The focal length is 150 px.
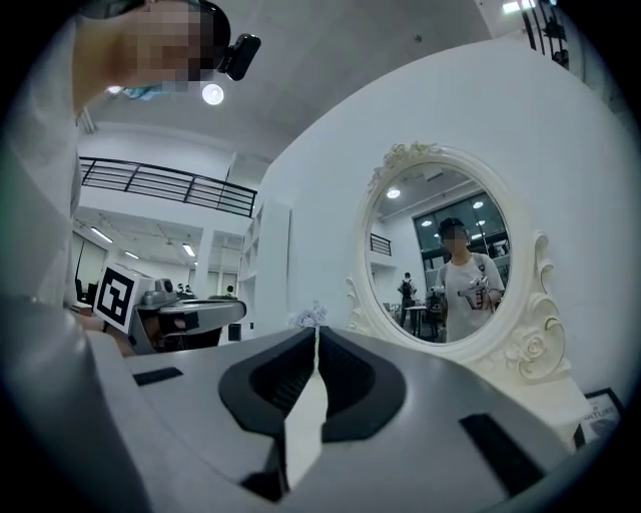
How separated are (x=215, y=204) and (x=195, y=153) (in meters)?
1.736

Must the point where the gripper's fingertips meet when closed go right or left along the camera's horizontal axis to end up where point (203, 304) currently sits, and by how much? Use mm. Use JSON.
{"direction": "left", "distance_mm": 137}

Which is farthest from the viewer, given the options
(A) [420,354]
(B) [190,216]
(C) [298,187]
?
(B) [190,216]

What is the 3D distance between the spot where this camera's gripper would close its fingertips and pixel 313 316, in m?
0.486

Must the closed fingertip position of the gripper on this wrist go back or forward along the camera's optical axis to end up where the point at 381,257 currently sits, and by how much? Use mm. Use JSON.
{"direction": "forward", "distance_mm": 447}

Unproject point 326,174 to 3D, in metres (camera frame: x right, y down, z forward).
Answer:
(0.035, -0.535, 0.956)

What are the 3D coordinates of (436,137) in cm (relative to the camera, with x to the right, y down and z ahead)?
(41.2, -41.7, 38.6)

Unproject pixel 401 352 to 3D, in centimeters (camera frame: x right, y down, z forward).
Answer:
(4.2, 5.1, 6.6)

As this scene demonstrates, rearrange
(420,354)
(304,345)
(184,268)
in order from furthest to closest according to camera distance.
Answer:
(184,268) > (304,345) > (420,354)

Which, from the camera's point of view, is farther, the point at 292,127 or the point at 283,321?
the point at 292,127

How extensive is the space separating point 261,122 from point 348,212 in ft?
13.561

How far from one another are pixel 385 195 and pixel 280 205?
991 millimetres

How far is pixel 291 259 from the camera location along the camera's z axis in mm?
1179

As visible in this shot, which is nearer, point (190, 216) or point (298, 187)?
point (298, 187)

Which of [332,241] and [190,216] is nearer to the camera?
[332,241]

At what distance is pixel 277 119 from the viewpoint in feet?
9.774

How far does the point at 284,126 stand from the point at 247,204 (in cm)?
224.3

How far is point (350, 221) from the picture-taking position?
706mm

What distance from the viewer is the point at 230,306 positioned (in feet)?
0.550

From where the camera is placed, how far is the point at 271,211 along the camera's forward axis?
1.248m

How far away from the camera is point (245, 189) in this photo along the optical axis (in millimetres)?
3396

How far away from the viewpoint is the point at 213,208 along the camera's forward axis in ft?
9.387

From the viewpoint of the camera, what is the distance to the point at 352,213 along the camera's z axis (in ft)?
2.312

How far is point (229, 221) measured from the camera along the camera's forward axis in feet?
9.879

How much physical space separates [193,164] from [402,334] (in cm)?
491.6

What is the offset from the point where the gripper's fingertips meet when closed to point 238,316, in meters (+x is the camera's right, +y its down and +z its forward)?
(-0.097, 0.026, 0.066)

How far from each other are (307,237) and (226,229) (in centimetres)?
276.1
